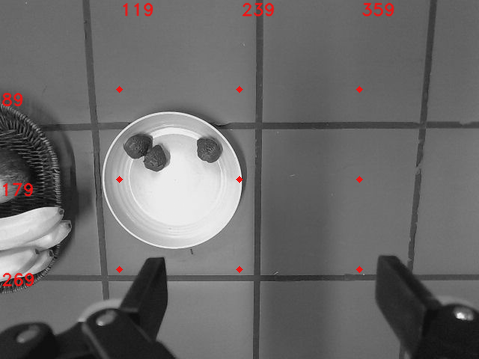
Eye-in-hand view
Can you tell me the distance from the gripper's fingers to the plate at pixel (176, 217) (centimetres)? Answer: 38.7
